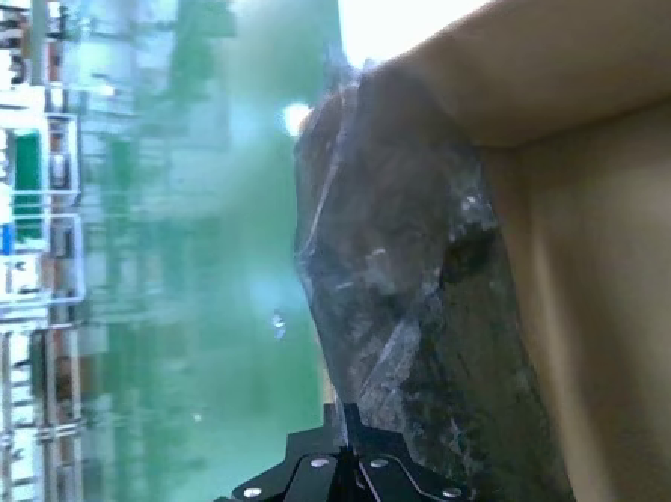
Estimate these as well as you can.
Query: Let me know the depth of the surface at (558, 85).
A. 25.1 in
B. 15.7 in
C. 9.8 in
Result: C
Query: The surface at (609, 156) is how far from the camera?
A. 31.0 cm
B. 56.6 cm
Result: A
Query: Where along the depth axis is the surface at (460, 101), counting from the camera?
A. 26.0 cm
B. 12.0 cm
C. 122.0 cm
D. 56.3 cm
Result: A
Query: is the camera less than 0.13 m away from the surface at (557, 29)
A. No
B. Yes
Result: A
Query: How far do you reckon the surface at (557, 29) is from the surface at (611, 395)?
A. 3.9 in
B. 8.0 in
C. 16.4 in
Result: B
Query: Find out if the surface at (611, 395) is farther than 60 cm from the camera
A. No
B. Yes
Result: A
